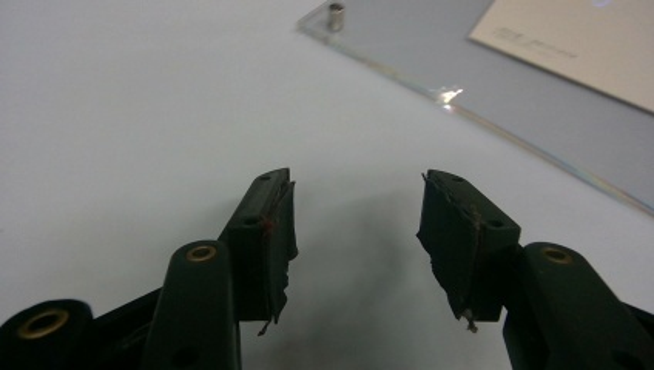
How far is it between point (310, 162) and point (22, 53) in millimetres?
199

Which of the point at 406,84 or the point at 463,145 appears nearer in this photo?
the point at 463,145

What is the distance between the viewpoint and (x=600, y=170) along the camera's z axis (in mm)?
163

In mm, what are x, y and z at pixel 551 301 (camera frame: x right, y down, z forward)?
(38, 20, 57)

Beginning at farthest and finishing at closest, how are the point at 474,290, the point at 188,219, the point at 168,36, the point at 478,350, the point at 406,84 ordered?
the point at 168,36 → the point at 406,84 → the point at 188,219 → the point at 478,350 → the point at 474,290

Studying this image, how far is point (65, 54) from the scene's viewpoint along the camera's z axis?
0.678ft

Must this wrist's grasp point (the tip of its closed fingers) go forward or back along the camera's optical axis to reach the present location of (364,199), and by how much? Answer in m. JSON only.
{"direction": "forward", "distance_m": 0.041}

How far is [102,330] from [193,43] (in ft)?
0.640

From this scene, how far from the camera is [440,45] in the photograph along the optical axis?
0.686 ft

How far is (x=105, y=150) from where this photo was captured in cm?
17.0

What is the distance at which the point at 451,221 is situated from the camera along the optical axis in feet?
0.275

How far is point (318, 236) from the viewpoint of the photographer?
14.6 cm

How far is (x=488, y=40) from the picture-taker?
0.679 ft

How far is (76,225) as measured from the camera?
149 millimetres

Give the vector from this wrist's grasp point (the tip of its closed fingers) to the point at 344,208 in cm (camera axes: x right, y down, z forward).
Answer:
(-0.2, 0.3, 3.9)

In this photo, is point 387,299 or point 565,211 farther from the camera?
point 565,211

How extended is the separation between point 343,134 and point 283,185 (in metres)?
0.085

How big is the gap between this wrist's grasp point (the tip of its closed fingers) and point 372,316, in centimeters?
4.7

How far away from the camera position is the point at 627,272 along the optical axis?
13.9cm

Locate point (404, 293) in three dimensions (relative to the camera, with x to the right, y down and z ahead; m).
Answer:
(0.031, 0.043, 0.134)

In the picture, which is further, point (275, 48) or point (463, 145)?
point (275, 48)

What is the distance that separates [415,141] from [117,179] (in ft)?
0.486

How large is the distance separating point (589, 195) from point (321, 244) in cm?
12.9

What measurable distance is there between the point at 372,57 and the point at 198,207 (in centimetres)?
13.3

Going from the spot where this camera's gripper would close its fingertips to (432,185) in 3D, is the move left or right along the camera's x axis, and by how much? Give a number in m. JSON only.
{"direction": "right", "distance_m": 0.020}

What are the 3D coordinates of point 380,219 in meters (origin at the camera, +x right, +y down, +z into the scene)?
(0.024, 0.015, 0.150)

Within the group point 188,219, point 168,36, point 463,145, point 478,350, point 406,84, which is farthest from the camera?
point 168,36
